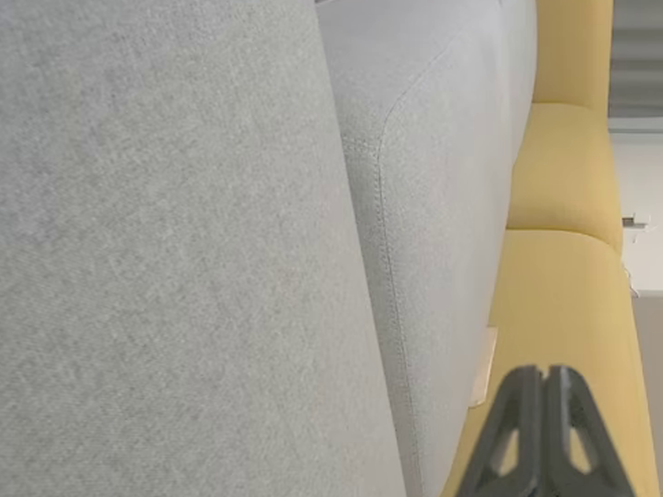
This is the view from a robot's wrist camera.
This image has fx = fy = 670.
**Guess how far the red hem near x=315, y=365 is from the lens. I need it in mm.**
can't see any red hem

**How long would a straight line from the spot at x=493, y=29 to the yellow sofa near x=567, y=177 be in mm?**
765 mm

